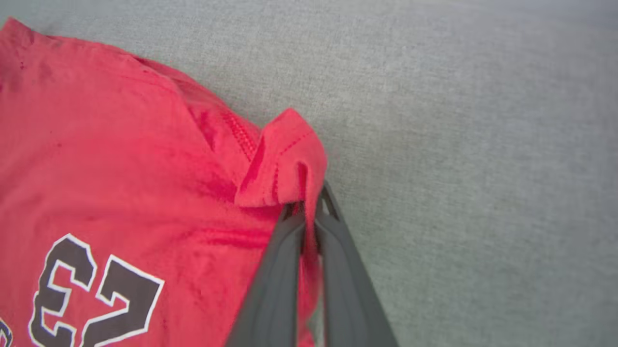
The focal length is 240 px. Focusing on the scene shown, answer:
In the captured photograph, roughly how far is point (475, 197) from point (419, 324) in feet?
0.249

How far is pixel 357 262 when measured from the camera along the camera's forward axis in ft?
0.218

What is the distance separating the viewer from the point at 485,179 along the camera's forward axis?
5.22 inches

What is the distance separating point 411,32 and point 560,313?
0.188 meters

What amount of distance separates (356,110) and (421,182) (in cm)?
5.9

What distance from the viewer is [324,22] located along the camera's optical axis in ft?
0.550

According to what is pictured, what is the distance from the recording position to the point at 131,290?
0.462 ft

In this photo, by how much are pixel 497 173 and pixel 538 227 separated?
1.41 inches

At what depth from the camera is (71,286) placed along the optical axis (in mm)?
146

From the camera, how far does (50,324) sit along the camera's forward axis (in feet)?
0.472

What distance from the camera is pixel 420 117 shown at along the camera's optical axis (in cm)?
14.4

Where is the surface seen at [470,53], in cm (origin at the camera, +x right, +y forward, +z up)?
(10.6, 15.0, 7.7)

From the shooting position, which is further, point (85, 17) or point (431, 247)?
point (85, 17)

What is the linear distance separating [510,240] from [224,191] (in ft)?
0.539

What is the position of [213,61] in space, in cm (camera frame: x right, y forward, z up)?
(-6.8, 16.9, 8.0)

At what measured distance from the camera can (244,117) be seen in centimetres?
15.6

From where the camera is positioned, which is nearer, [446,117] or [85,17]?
[446,117]

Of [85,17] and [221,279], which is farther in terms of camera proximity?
[85,17]

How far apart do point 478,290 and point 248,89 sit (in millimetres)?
182

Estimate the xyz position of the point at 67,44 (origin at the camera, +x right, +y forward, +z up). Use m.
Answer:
(-0.200, 0.185, 0.106)

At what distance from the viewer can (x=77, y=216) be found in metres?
0.153
